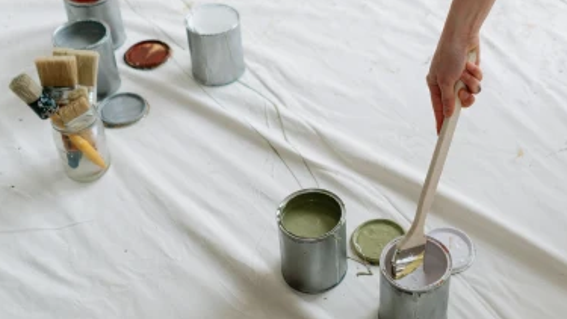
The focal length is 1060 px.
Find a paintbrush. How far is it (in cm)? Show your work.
Location: (430, 188)
Edges: (399, 278), (475, 52)
Size in the image = √((475 - 399)² + (278 - 52)²) = 238 px
Real size ≈ 38.6 cm
Distance from the camera = focal length · real size / size in the image = 1060 · 38.6 / 238 = 171.9 cm
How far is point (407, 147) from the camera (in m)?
2.056
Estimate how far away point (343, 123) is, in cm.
209.7
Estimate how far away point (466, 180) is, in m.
1.997
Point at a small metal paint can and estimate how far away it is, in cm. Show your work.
Location: (318, 250)
Edges: (313, 188), (313, 294)
Size in the image = 294 - 188 = 106 px
Real size ≈ 17.1 cm
Distance from the camera = focal length · real size / size in the image = 1060 · 17.1 / 106 = 171.0 cm
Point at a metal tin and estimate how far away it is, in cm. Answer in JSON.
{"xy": [416, 301], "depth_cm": 162.8}
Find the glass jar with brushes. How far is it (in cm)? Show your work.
Location: (80, 141)
Edges: (73, 100), (89, 182)
Size in the image = √((89 - 73)² + (182 - 100)²) = 84 px
Real size ≈ 14.6 cm
Distance from the camera = focal length · real size / size in the image = 1060 · 14.6 / 84 = 184.2 cm
